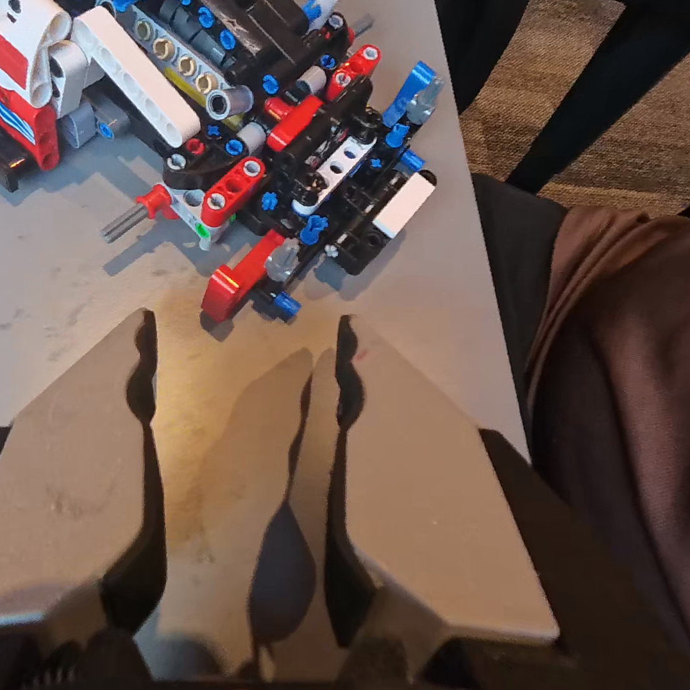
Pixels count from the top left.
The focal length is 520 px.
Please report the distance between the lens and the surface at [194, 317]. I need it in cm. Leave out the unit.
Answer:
15.6
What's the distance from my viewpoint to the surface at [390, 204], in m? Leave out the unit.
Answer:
0.164
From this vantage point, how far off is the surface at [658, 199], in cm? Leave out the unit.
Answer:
139.5
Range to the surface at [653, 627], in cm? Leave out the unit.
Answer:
6.9
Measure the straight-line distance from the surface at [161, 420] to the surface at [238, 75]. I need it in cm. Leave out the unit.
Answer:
9.6
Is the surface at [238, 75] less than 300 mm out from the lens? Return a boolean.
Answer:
True
